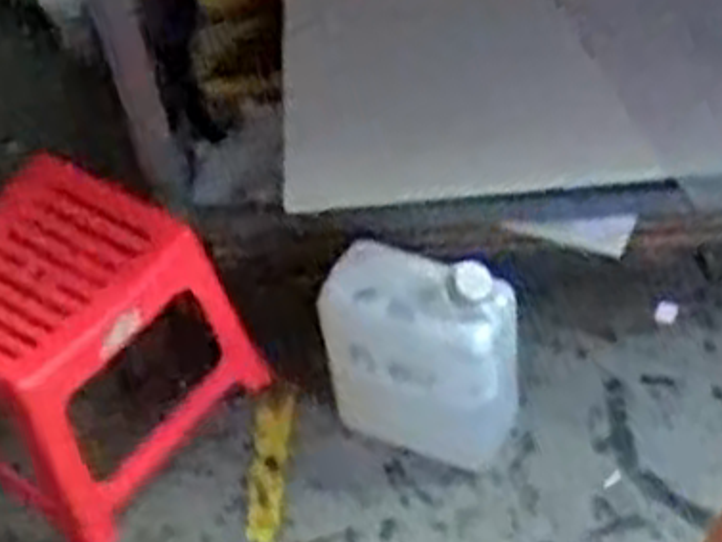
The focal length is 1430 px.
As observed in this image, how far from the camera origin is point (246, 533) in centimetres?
149.7

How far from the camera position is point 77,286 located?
1.42 meters

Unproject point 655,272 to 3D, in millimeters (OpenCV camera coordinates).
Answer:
(329, 2, 1585)

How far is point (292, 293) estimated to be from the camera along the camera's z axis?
1.52 meters

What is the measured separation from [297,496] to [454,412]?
0.662ft

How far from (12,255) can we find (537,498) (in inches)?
23.11

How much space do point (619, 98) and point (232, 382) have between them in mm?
551

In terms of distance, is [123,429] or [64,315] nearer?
[64,315]

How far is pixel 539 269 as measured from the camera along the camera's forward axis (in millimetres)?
1564

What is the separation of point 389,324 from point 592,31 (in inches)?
18.02

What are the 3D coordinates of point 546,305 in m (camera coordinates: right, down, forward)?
(0.206, 0.038, 1.580)

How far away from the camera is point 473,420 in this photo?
4.791ft

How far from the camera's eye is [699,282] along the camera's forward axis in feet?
5.19

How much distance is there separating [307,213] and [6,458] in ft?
1.29

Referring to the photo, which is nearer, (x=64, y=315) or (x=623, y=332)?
(x=64, y=315)

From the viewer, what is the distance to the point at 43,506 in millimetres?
1477

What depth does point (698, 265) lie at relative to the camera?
1581mm

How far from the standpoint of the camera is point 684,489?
1.50m

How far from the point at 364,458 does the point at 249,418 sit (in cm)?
13.0

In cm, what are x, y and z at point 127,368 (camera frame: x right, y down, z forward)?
(-24.0, 10.1, 147.7)
